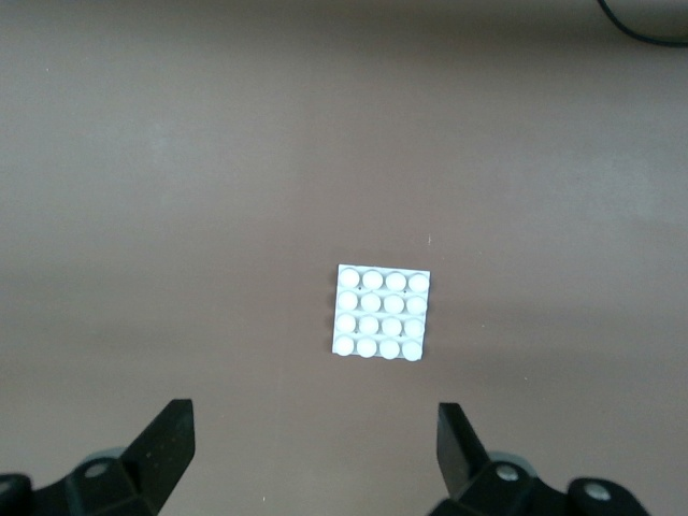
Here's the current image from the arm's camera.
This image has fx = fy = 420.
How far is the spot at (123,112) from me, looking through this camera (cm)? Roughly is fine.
I'd say 57 centimeters.
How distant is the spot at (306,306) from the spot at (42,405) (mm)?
Around 423 millimeters.
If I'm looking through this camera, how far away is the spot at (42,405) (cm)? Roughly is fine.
61 centimeters or so.
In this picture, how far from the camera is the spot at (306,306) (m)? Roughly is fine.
Roughly 0.59 meters from the viewpoint.
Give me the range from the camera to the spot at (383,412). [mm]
The depth is 607 millimeters.
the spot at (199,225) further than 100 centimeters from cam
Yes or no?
No
